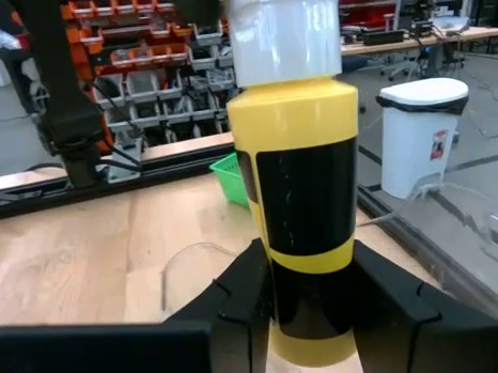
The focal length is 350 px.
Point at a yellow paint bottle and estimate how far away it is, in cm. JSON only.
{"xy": [293, 113], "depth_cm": 7.3}
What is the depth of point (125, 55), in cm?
193.0
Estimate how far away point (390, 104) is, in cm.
175.9
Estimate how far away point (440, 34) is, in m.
2.299
